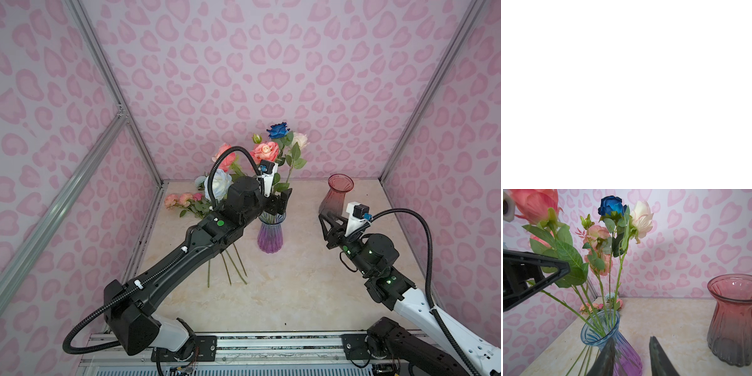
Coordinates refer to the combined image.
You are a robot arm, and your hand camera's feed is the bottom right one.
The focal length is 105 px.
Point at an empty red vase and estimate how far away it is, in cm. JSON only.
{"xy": [737, 318], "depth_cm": 22.5}
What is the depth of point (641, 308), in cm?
59.8
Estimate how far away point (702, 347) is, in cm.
34.2
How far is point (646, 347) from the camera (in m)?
0.402
